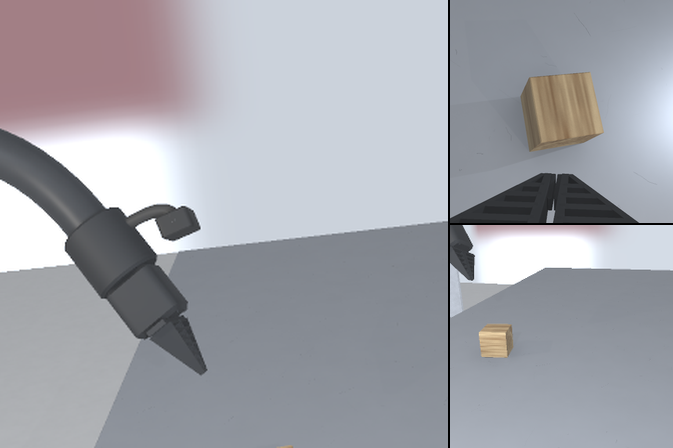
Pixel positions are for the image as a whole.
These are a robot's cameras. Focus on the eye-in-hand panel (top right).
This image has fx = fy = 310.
Measured at the fingertips, my distance to the block is 11cm.
